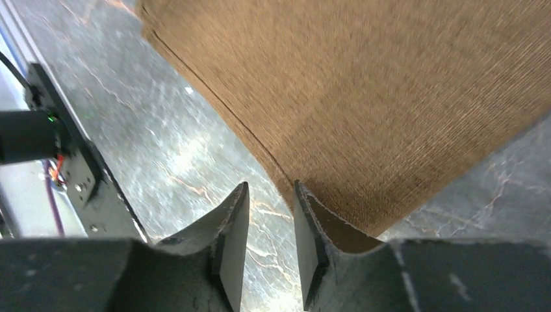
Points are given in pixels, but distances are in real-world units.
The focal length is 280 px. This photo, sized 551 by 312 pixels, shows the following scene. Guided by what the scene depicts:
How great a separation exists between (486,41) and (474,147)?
0.142 feet

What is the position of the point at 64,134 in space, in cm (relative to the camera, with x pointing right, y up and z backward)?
(-25.6, 2.7, -33.9)

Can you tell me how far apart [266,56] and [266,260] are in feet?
0.465

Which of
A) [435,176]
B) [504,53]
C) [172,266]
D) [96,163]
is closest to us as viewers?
[172,266]

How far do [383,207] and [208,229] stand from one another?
99 mm

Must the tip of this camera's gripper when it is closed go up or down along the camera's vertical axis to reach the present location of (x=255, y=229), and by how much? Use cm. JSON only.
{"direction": "down", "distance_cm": 3.6}

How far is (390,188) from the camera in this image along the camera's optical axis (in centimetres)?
14.3

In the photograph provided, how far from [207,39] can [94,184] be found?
237 mm

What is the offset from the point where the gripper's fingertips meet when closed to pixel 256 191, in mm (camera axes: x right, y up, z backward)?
(-11, -7, -49)

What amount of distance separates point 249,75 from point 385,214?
0.116 metres

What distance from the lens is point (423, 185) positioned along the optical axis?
13.5 cm

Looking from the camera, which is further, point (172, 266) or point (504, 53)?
point (504, 53)

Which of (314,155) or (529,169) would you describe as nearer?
(529,169)

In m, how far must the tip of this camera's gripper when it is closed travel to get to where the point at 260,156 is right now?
0.039

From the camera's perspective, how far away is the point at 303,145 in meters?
0.165

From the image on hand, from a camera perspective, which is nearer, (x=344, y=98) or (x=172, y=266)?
(x=172, y=266)

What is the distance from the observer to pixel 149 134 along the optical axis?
26.1 cm

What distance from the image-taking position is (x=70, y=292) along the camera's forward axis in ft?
0.100

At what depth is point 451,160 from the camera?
127 mm

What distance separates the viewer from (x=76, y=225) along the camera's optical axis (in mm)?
391

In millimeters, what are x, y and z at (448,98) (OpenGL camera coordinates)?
(77, 26, -123)

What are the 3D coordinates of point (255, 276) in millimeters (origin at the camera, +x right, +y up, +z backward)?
(-15, -91, -215)

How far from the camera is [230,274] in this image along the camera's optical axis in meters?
0.079

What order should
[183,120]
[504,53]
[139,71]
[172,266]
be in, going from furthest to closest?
[139,71] > [183,120] > [504,53] > [172,266]

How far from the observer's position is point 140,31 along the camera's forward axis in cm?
24.0

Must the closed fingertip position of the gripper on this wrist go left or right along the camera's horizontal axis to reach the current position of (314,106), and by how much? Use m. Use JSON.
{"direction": "right", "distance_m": 0.024}

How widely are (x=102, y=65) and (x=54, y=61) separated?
0.393ft
